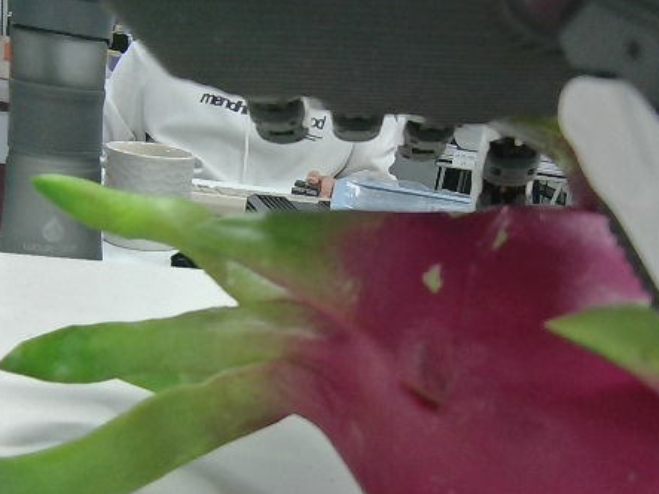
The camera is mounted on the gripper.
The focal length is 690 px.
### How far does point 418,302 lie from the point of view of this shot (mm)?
130

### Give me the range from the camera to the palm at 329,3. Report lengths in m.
0.086

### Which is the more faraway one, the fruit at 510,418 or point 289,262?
point 289,262

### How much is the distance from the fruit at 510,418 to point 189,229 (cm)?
8.5

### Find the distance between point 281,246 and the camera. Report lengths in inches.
5.6

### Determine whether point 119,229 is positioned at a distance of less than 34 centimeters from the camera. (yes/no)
Yes

